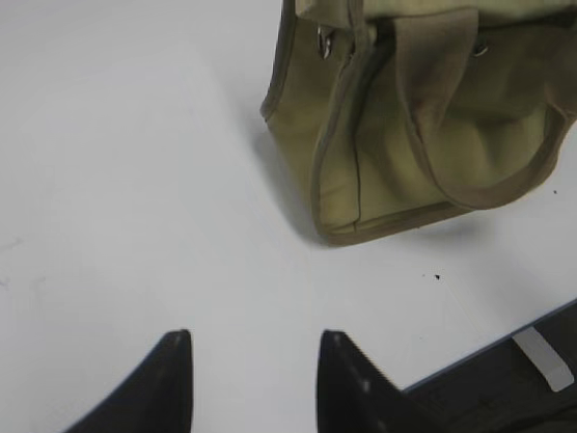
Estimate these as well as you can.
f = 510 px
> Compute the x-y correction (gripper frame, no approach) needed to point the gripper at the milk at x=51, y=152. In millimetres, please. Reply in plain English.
I can't tell, because I don't see any milk.
> Locate the bag with one point.
x=380, y=135
